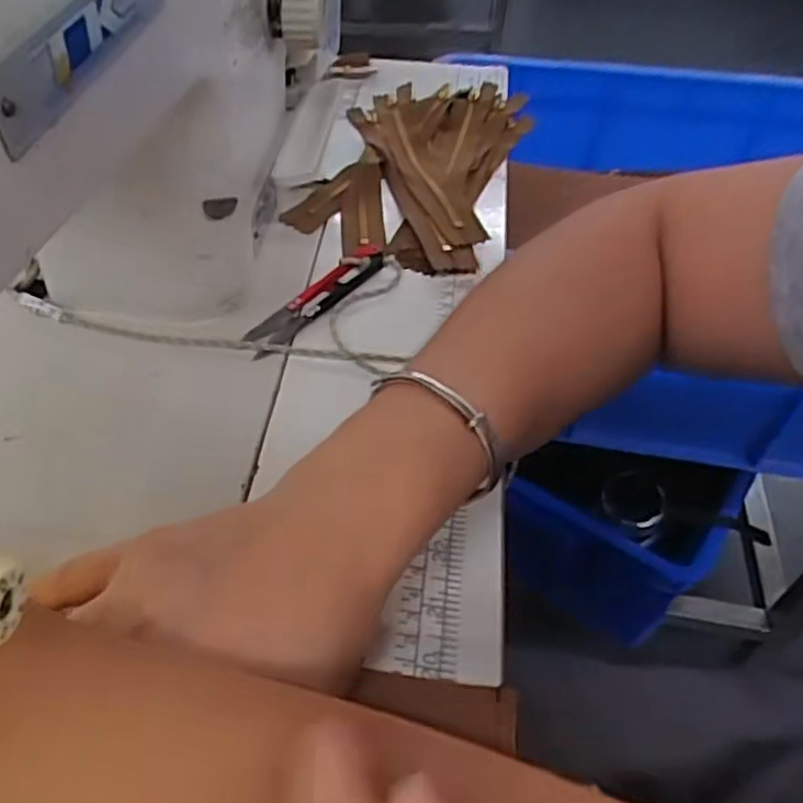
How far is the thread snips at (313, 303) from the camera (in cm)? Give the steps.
Edge pixels: (255, 354), (384, 253)
Real size ≈ 9.2 cm
Apparent size = √((384 - 255)² + (354 - 253)²) = 164 px
Focal length ≈ 750 px
Depth = focal length · real size / apparent size = 750 · 9.2 / 164 = 42.1 cm
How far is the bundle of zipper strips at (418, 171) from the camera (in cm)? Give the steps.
Edge pixels: (488, 83), (416, 272)
Real size ≈ 13.8 cm
Apparent size = √((488 - 416)² + (272 - 83)²) = 202 px
Depth = focal length · real size / apparent size = 750 · 13.8 / 202 = 51.2 cm
